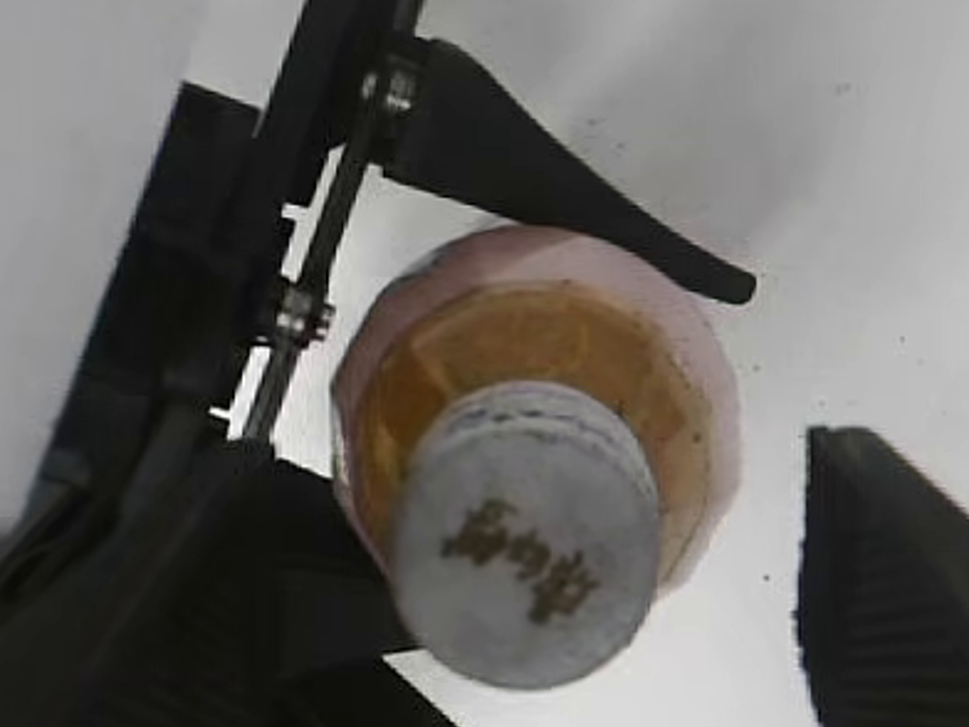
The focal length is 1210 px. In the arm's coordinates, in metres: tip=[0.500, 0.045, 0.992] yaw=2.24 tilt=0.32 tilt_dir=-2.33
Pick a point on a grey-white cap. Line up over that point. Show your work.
Grey-white cap: at (527, 520)
Spot straight below the gripper: (547, 497)
Error right in the image ≈ -0.002 m
Error up in the image ≈ -0.002 m
Image right, in the arm's axes = (cos(yaw), sin(yaw)) = (cos(2.24), sin(2.24)) = (-0.620, 0.784)
Image up, in the arm's axes = (-sin(yaw), cos(yaw)) = (-0.784, -0.620)
Move = error right · image right + error up · image up = -0.002 · (-0.620, 0.784) + (-0.002) · (-0.784, -0.620) = (0.003, 0.000) m
New position = tip + move = (0.500, 0.045) + (0.003, 0.000) = (0.503, 0.045) m
Length of the move = √(0.003² + 0.000²) = 0.003 m
Lined up before moving (within 0.02 m)? 0.003 < 0.02, so yes
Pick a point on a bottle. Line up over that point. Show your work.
Bottle: at (537, 391)
Spot straight below the gripper: (547, 497)
Error right in the image ≈ -0.002 m
Error up in the image ≈ 0.009 m
Image right, in the arm's axes = (cos(yaw), sin(yaw)) = (cos(2.24), sin(2.24)) = (-0.620, 0.784)
Image up, in the arm's axes = (-sin(yaw), cos(yaw)) = (-0.784, -0.620)
Move = error right · image right + error up · image up = -0.002 · (-0.620, 0.784) + 0.009 · (-0.784, -0.620) = (-0.006, -0.007) m
New position = tip + move = (0.500, 0.045) + (-0.006, -0.007) = (0.494, 0.038) m
Length of the move = √((-0.006)² + (-0.007)²) = 0.009 m
Lined up before moving (within 0.02 m)? 0.009 < 0.02, so yes
